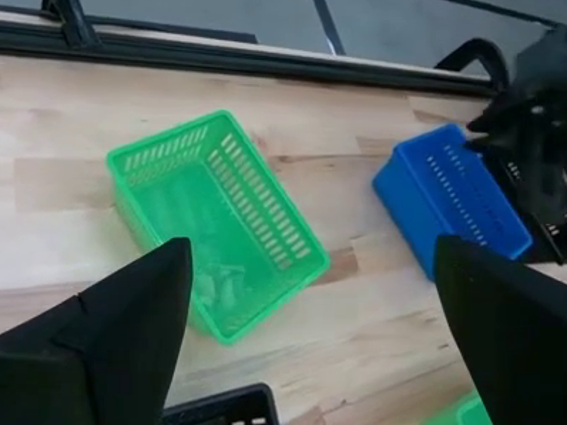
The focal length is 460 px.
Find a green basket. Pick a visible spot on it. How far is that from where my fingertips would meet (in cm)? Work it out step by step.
Where the fingertips would meet: at (313, 258), depth: about 11.0 cm
Green basket: at (217, 221), depth: about 39.2 cm
Ahead = object depth - fingertip depth = 39.2 - 11.0 = 28.2 cm
Right of the fingertips: about -5.6 cm
Down from the fingertips: about 1.9 cm
Total distance = sqrt(ahead^2 + right^2 + down^2) = sqrt(28.2^2 + (-5.6)^2 + 1.9^2) = 28.8 cm
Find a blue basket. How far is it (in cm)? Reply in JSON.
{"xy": [452, 194], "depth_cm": 52.7}
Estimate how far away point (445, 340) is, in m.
0.46
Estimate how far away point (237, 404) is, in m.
0.30
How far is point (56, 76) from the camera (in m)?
0.38
